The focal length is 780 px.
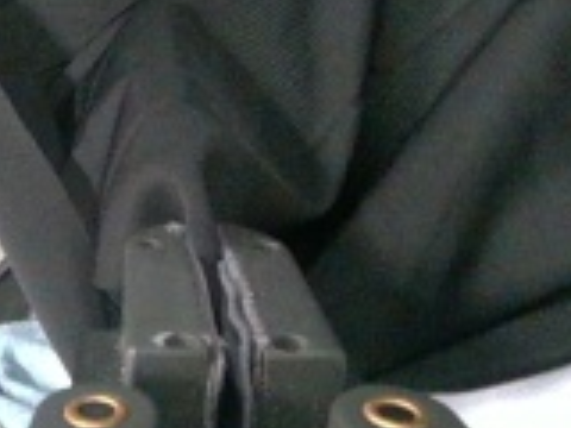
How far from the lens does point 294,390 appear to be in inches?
3.12

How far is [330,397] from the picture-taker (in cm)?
8.0

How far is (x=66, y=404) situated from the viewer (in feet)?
0.225

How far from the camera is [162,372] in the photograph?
78 mm

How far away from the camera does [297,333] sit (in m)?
0.083

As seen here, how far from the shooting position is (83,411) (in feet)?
0.229
